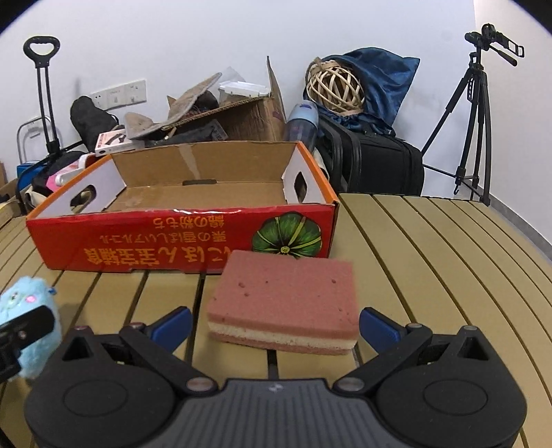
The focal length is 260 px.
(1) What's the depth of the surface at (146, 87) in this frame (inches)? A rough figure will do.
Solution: 28 inches.
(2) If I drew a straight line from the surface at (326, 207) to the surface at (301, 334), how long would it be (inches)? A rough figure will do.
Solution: 4 inches.
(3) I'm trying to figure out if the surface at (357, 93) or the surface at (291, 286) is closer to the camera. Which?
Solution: The surface at (291, 286).
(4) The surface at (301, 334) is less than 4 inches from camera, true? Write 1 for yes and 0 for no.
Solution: 0
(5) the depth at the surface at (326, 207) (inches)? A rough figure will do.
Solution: 8 inches.
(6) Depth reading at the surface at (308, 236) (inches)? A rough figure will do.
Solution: 8 inches.
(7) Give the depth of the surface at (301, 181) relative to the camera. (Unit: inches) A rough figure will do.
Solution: 12 inches.
